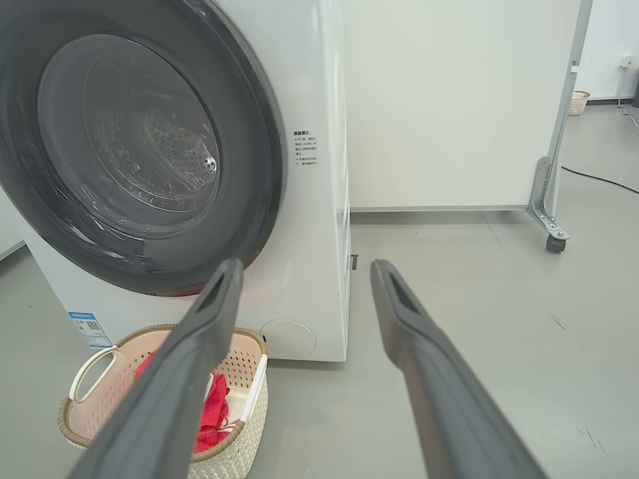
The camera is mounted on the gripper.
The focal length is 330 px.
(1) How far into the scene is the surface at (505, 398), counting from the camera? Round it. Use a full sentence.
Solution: From the lens, the surface at (505, 398) is about 58 centimetres away.
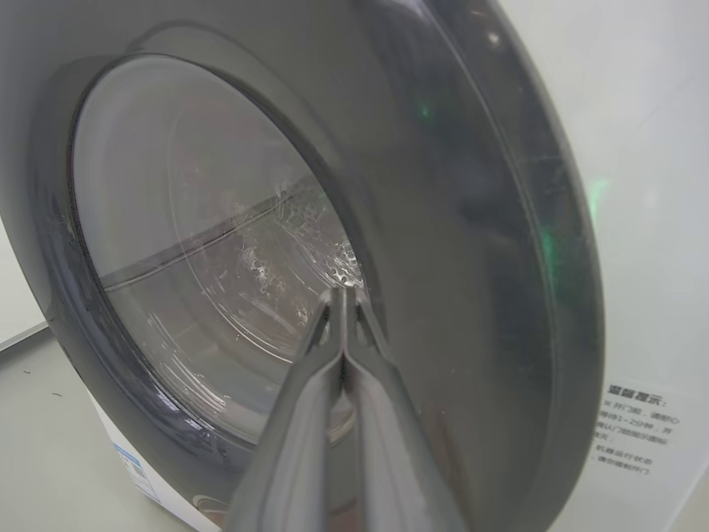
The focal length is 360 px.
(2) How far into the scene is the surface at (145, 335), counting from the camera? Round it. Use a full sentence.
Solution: From the lens, the surface at (145, 335) is about 32 centimetres away.
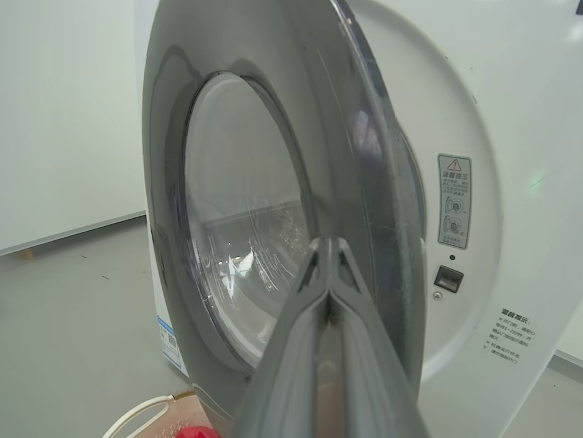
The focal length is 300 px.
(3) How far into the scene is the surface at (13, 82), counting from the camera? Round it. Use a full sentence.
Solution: From the lens, the surface at (13, 82) is about 78 centimetres away.
